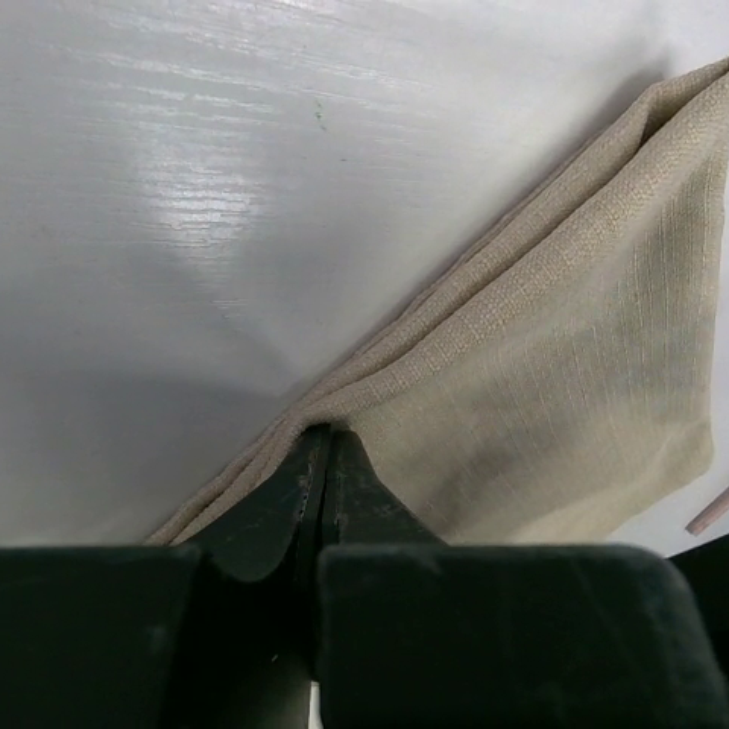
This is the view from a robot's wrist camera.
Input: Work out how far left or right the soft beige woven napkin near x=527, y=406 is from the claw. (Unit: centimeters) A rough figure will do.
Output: That's 6 cm to the right.
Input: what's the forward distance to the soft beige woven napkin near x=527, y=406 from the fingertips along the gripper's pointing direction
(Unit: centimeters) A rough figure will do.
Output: Approx. 4 cm.
